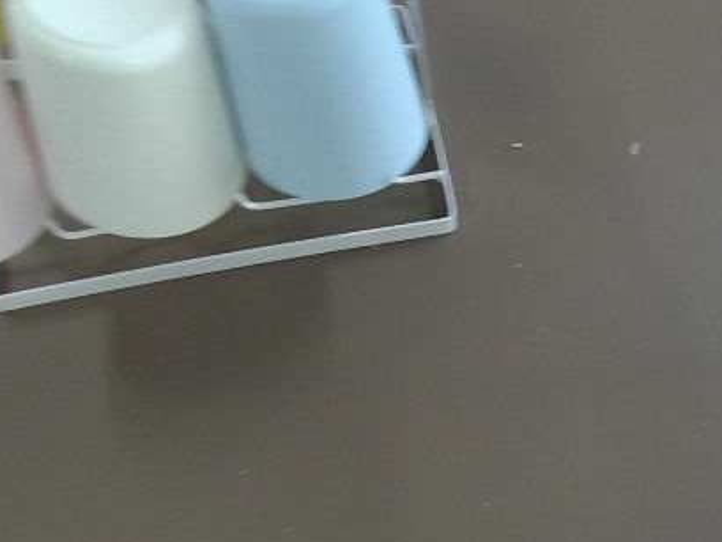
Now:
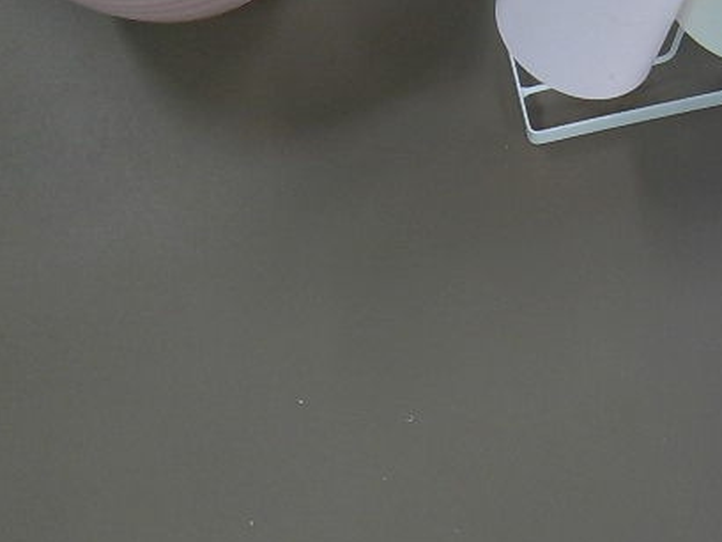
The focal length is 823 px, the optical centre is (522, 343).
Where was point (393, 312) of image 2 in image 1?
out of view
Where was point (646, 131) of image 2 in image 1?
[129, 300]
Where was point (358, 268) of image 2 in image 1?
out of view
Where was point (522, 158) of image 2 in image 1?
out of view
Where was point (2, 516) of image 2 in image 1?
out of view
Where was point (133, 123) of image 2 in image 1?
out of view
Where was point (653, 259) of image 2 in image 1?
[112, 447]
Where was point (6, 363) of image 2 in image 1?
out of view
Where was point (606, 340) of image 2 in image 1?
out of view
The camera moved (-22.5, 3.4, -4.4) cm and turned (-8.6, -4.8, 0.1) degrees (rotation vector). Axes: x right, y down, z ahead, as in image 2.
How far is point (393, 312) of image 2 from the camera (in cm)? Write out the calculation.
In image 1: out of view, so can't triangulate
Depth: about 43.5 cm
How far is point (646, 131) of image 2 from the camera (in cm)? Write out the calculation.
In image 1: (129, 300)
Lens distortion: small
Without the rotation = (129, 300) rotated by (8.6, 4.8, -0.1) degrees = (204, 179)
Disparity in x = 204 - 646 = -442 px
Pixels from centre = 204 - 522 = -318 px
Depth = (focal length * move right - pixels from centre * move ahead) / disparity = (823 * (-22.5) - (-318) * (-4.4)) / (-442) = (-18517.5 - 1399.2) / (-442) = -19916.7 / (-442) = 45.1 cm
